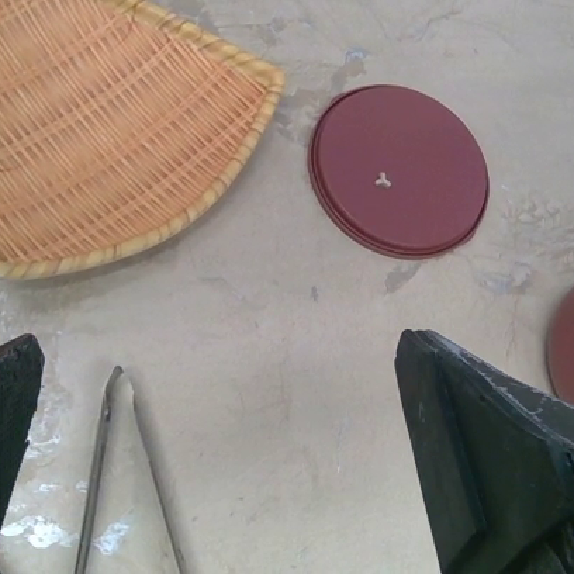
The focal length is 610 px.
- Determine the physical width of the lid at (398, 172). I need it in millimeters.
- Roughly 140 mm
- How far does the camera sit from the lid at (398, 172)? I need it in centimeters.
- Roughly 45.4 cm
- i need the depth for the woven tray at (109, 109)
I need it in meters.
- Roughly 0.423 m
